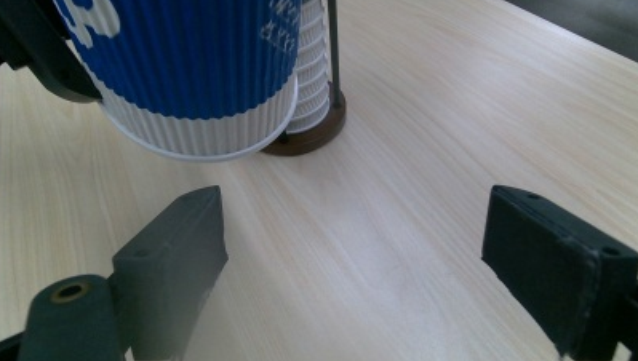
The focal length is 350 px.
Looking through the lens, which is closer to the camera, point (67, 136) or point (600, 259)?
point (600, 259)

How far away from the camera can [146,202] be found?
289mm

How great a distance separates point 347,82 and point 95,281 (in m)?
0.337

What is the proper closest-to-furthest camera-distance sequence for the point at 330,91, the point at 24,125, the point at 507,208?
the point at 507,208 < the point at 330,91 < the point at 24,125

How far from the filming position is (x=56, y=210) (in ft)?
0.955

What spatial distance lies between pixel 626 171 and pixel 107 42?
1.165 ft

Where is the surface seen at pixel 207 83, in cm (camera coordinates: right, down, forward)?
(-2.9, -2.5, 9.2)

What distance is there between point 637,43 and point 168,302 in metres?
2.029

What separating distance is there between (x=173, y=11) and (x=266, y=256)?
0.651ft

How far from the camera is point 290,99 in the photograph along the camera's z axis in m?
0.126

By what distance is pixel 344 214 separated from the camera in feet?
0.881

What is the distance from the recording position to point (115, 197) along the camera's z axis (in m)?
0.295

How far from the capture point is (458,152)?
299 mm

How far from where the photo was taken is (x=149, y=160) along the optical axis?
318 millimetres

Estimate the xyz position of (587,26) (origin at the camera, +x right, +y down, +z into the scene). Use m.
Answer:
(1.213, -0.697, 1.548)

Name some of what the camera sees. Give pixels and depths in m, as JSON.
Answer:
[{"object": "brown holder", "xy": [317, 134], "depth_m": 0.308}]

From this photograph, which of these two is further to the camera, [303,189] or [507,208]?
[303,189]

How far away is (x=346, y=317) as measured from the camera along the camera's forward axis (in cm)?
22.2
